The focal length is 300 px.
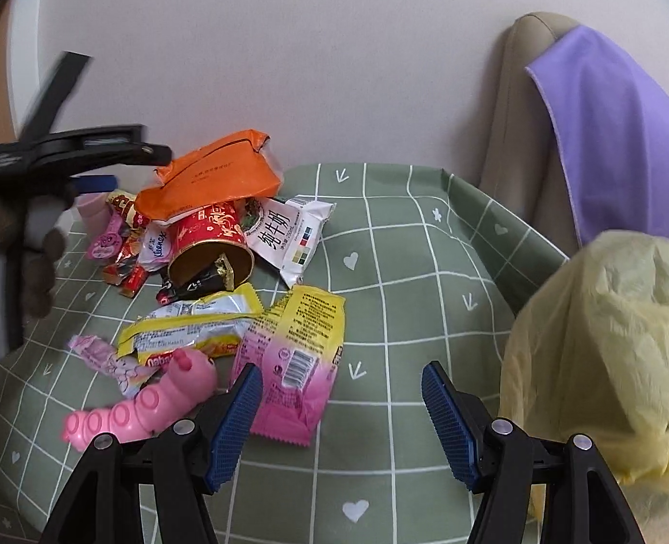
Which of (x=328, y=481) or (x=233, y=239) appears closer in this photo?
(x=328, y=481)

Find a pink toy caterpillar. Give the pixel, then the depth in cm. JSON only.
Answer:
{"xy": [148, 402], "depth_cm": 15.4}

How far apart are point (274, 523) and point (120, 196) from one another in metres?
0.40

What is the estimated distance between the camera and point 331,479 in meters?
0.15

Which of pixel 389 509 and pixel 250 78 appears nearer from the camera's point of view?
pixel 389 509

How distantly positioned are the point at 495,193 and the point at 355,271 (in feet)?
0.60

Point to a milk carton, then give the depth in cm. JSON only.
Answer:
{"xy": [288, 234], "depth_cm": 25.1}

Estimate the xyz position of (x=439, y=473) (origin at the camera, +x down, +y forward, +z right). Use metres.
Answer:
(0.123, 0.144, 0.065)

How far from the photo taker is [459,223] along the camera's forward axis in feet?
0.90

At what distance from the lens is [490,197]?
0.29 m

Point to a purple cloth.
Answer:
[630,137]

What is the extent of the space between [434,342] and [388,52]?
285 mm

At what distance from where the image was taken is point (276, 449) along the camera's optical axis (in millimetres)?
158

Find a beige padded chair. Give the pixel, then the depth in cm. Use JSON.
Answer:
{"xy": [510, 137], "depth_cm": 24.9}

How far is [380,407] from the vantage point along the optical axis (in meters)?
0.18

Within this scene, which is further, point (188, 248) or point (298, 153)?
point (298, 153)

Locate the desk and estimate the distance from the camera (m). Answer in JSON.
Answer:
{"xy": [389, 306], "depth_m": 0.237}

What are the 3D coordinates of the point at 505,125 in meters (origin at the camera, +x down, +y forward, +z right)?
(-0.158, 0.249, 0.178)

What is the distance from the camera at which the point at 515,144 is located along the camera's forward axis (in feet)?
0.81

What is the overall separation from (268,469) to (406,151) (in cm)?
33.6

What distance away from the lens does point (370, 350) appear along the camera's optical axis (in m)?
0.21

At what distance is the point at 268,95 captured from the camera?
11.15 inches

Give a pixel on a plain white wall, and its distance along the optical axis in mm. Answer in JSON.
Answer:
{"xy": [341, 65], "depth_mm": 259}
